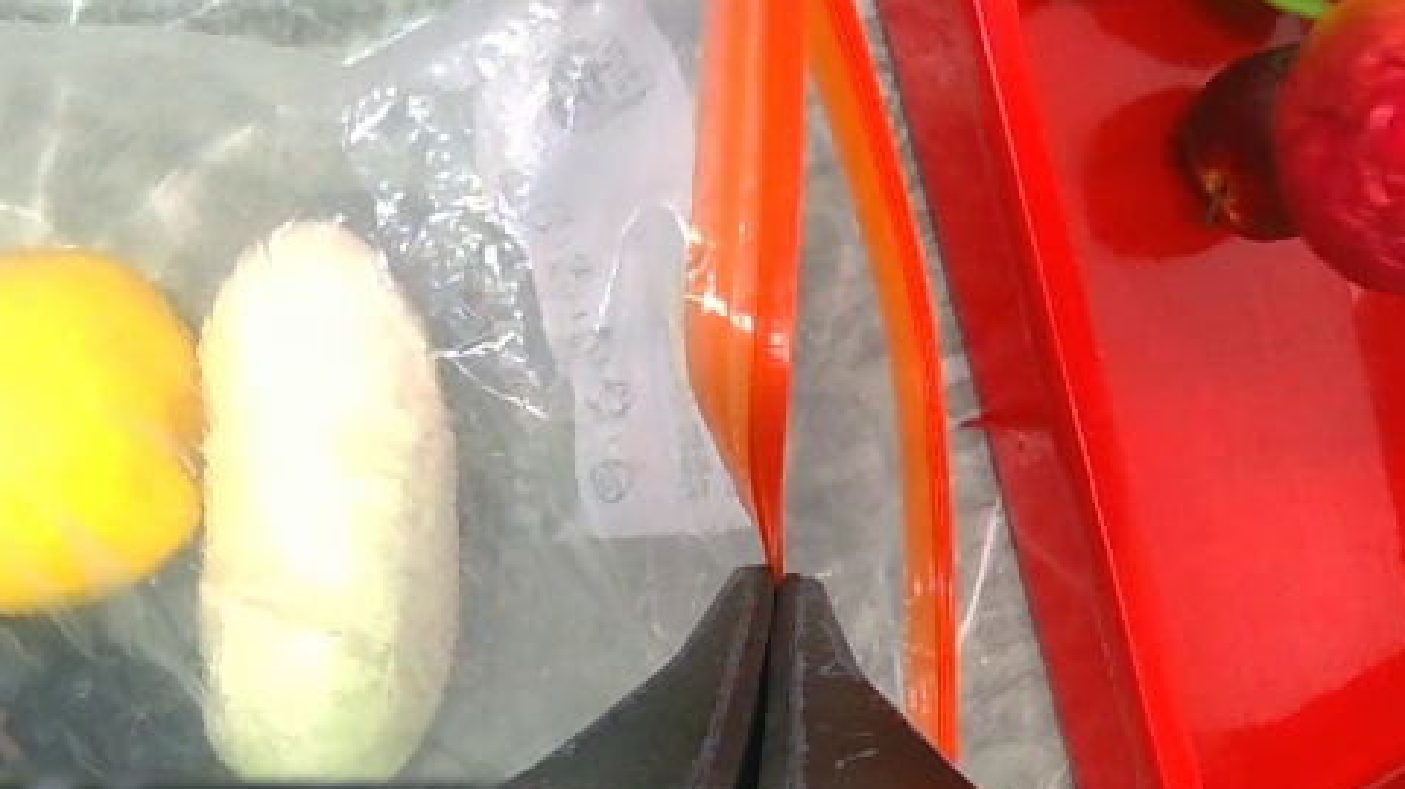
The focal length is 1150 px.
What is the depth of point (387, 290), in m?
0.256
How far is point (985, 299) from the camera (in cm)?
34.7
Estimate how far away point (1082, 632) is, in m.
0.360
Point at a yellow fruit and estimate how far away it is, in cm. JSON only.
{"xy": [51, 410], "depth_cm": 21.8}
